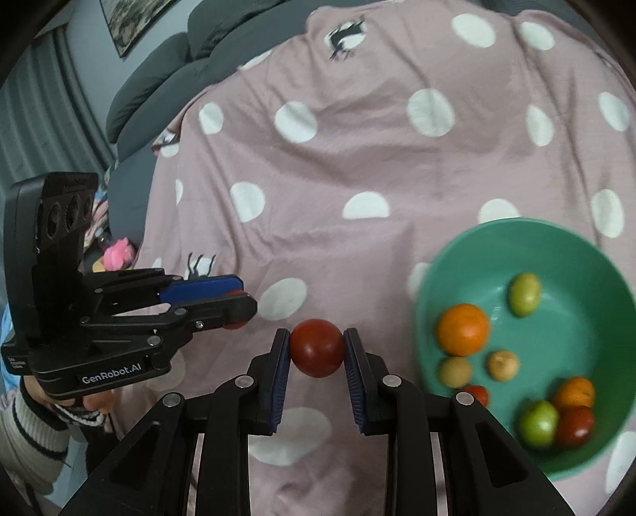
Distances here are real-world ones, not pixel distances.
The distance of point (369, 75) from point (235, 106) is about 23.9 cm.
The distance of point (254, 86) from point (114, 225) is about 78.5 cm.
The distance of point (310, 149) from point (268, 283) is about 21.2 cm.
Between point (235, 106) and point (369, 75), the one that lies farther from the camera is point (235, 106).
From the lens, point (310, 149) is about 34.1 cm away.
